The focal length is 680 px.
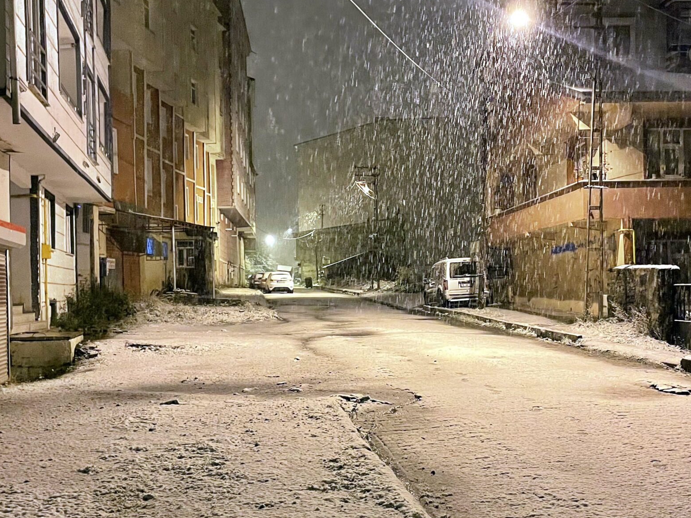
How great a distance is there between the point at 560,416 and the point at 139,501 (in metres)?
4.26

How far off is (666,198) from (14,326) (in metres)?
19.6

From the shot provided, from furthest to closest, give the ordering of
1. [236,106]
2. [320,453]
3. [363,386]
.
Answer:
[236,106], [363,386], [320,453]

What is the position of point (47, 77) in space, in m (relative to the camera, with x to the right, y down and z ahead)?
(-5.19, -3.15, 12.19)

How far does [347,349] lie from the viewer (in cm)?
1325

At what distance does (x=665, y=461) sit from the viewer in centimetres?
485

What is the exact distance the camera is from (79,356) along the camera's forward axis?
12.4 metres

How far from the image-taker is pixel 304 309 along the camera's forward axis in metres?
29.5

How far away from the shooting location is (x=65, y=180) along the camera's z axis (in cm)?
1655

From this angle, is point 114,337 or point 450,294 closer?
point 114,337

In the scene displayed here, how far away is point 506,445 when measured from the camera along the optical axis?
542 cm

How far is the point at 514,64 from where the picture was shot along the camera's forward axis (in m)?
31.2

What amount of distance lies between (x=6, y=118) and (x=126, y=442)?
694 cm

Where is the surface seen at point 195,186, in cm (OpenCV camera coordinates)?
(-829, -397, 3824)

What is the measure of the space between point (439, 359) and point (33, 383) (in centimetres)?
629

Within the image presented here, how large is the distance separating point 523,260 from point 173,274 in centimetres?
1676

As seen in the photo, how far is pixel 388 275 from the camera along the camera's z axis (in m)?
59.5

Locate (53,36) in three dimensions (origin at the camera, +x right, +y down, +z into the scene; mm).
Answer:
(-5557, -4242, 13371)

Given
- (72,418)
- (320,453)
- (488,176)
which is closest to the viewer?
(320,453)

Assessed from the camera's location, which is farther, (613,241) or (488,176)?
(488,176)

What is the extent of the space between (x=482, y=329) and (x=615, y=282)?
167 inches

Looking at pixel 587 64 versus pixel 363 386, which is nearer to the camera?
pixel 363 386

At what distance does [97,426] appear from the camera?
593 cm
